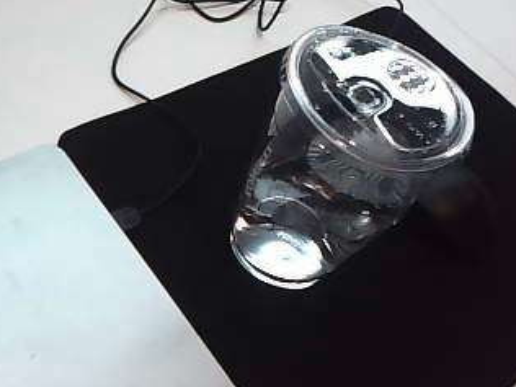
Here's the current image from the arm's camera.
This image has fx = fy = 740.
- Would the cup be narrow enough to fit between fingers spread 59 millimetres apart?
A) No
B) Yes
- A
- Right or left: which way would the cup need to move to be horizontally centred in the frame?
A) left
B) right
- A
